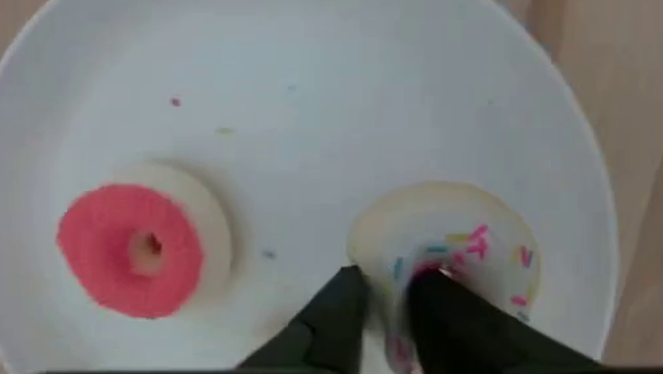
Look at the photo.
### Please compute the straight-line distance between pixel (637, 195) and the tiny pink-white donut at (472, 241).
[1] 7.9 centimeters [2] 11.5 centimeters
1

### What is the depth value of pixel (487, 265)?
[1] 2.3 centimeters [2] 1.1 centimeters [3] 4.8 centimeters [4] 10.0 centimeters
4

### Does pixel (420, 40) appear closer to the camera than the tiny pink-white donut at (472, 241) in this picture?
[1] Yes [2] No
2

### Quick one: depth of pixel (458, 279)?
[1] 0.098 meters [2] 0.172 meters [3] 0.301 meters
1

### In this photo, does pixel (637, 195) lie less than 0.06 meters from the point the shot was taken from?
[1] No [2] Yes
1

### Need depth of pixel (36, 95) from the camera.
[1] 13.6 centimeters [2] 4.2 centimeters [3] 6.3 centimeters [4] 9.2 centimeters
1

